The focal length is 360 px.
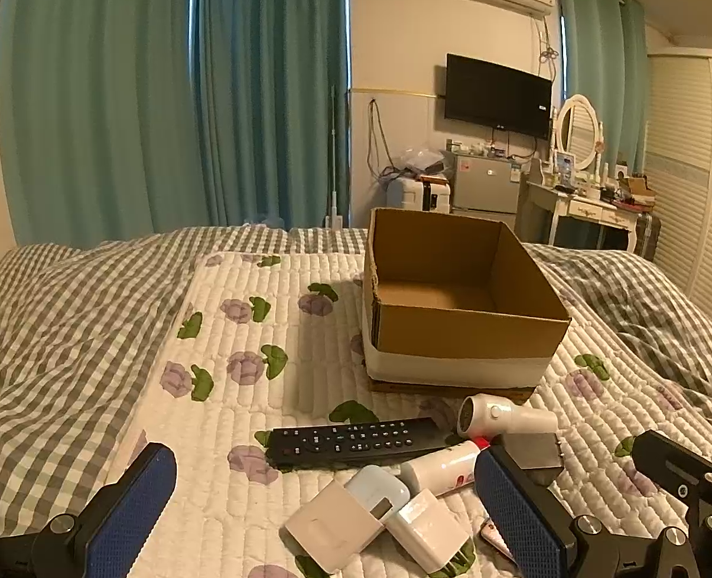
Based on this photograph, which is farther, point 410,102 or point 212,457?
point 410,102

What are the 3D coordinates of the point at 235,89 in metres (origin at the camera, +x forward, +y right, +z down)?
(1.944, -0.706, -1.280)

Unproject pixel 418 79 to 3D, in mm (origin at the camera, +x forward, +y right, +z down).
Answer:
(1947, 403, -1298)

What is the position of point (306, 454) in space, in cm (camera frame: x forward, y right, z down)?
(27.3, -3.9, 13.4)

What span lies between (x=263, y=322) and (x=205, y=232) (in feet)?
1.04

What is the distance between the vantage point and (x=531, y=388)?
13.32 inches

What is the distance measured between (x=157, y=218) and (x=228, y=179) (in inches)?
30.77

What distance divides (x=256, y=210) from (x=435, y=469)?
88.25 inches

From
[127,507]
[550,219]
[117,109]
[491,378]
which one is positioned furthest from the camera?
[550,219]

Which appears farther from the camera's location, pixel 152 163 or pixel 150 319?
pixel 152 163

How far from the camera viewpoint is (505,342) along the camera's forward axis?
11.82 inches

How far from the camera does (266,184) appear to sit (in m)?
2.21

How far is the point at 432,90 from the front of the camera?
197.0cm

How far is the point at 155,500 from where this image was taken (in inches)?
2.97

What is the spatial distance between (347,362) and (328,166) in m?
2.02

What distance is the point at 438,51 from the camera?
6.111ft

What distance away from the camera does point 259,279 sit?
19.82 inches

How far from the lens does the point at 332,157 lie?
2196mm

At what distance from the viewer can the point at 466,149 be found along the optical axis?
6.253 feet

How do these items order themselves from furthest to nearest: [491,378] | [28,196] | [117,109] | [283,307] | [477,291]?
1. [117,109]
2. [28,196]
3. [477,291]
4. [283,307]
5. [491,378]

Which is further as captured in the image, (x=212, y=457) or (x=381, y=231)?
(x=381, y=231)

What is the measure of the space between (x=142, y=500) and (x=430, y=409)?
12.24 inches

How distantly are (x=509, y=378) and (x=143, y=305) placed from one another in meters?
0.42
